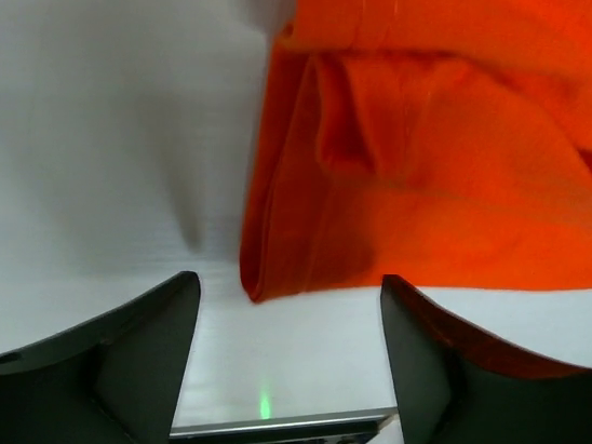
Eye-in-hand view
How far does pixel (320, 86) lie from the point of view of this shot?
About 0.101 meters from the camera.
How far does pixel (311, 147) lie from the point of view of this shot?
About 0.117 meters from the camera.
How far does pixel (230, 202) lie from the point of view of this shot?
About 0.133 meters from the camera.
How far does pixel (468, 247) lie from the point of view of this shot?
About 0.164 meters from the camera.
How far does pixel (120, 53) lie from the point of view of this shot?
About 0.093 meters from the camera.
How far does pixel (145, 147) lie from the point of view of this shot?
About 0.113 meters from the camera.
